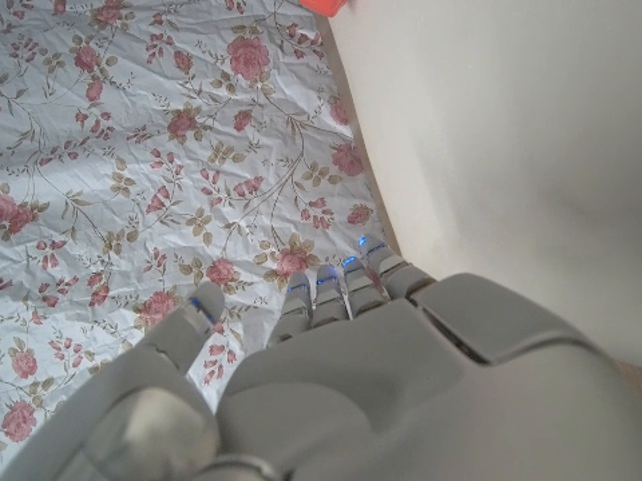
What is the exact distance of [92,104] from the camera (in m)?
0.585

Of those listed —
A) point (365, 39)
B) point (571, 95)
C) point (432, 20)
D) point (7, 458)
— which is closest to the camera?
point (571, 95)

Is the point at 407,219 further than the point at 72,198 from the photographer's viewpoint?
No

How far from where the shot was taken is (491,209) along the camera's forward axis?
18.1 cm

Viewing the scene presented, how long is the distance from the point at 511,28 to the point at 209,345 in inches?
20.07

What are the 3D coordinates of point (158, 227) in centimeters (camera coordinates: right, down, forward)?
(-29.5, -2.1, 53.7)

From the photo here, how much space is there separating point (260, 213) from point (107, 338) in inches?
12.76

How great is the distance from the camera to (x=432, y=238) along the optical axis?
0.923 ft

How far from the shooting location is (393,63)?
0.832ft

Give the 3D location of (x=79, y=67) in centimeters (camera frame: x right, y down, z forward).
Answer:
(-47.8, -31.4, 58.8)

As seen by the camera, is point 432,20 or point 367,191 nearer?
point 432,20

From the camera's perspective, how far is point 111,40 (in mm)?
593

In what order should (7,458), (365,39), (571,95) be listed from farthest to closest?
(7,458)
(365,39)
(571,95)

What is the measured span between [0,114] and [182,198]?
41.7cm

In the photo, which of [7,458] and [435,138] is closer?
[435,138]

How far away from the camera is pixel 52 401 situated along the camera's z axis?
497 millimetres

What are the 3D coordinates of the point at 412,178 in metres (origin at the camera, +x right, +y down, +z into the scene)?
(0.086, -0.054, 0.287)

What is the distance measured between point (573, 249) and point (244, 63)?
610 millimetres

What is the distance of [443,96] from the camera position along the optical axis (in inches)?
7.71

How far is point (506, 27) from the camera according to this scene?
0.133 meters

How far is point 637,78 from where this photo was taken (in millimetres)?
92

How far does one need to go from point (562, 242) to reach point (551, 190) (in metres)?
0.022

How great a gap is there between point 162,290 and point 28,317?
23.9 centimetres
